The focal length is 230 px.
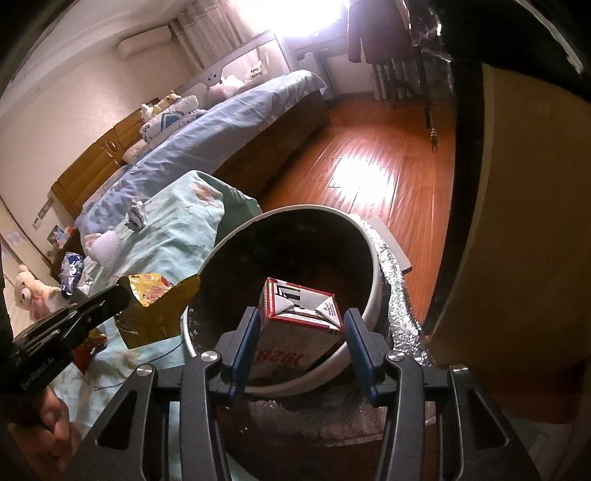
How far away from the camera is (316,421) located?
0.293 m

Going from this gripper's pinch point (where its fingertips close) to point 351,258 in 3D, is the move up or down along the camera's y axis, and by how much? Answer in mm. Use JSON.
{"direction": "up", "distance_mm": 32}

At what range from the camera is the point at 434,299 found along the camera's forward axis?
268mm

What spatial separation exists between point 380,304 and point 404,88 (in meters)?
2.335

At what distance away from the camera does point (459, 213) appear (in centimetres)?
16.0

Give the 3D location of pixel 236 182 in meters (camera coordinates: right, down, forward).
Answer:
(-0.300, -0.338, 1.006)

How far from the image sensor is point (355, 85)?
1898mm

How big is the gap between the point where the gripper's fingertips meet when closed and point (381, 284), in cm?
7.1

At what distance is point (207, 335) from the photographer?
220 mm

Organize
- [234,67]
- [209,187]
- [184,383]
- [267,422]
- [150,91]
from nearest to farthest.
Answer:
[184,383] < [267,422] < [209,187] < [234,67] < [150,91]

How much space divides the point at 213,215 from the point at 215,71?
7.331 ft

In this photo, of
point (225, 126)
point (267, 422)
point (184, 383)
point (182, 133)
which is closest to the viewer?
point (184, 383)

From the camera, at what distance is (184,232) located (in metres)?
0.287

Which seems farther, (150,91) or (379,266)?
(150,91)

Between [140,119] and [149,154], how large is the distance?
2270mm

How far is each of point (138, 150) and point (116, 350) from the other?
269.2 centimetres

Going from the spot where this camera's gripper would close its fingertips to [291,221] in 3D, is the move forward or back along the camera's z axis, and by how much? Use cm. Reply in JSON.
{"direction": "forward", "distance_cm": 14.1}

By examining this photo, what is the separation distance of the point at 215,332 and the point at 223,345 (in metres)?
0.170

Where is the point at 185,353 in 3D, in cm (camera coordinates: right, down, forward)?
(-11.1, 9.7, 18.7)

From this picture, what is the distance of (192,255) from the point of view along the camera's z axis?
0.916 feet

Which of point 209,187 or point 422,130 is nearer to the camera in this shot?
point 209,187

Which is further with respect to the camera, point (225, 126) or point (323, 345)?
point (225, 126)

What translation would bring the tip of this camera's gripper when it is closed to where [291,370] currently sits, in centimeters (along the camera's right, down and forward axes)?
(-0.6, 3.9, 0.7)

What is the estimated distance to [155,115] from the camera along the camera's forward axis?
1379 millimetres

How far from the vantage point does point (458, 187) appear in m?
0.147

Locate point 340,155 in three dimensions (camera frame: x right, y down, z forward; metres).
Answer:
(0.237, -0.579, 1.234)

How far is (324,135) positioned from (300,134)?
0.249 meters
